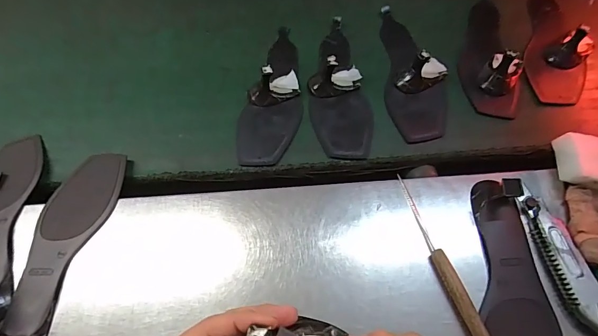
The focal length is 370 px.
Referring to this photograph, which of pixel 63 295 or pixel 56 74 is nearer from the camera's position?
pixel 63 295

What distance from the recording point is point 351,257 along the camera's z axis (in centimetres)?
40.1

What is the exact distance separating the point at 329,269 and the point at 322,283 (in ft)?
0.055

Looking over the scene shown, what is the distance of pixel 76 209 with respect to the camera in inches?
17.61

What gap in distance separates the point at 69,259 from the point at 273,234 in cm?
23.3

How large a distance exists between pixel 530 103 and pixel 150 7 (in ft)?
2.105

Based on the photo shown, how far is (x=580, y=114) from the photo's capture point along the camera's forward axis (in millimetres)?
510

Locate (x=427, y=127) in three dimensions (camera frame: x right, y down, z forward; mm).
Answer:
(177, -55, 499)

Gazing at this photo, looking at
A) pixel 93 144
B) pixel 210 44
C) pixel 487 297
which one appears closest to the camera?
pixel 487 297

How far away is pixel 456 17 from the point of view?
603 mm

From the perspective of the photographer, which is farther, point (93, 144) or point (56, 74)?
point (56, 74)

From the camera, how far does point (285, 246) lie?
0.412 m

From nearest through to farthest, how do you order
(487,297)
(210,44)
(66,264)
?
(487,297) → (66,264) → (210,44)

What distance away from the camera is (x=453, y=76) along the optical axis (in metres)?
0.541

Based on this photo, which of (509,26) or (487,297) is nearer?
(487,297)

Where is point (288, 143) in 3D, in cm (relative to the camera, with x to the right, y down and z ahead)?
(-1.5, -3.4, 50.2)

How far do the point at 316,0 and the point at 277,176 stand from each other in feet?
1.129

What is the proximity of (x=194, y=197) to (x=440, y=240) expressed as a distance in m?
0.295

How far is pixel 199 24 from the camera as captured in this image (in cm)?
62.2

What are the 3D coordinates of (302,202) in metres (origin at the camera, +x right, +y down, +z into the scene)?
(0.004, 0.042, 0.439)

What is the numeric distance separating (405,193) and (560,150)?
190 millimetres

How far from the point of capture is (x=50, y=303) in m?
0.396

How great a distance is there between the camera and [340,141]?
49.5cm
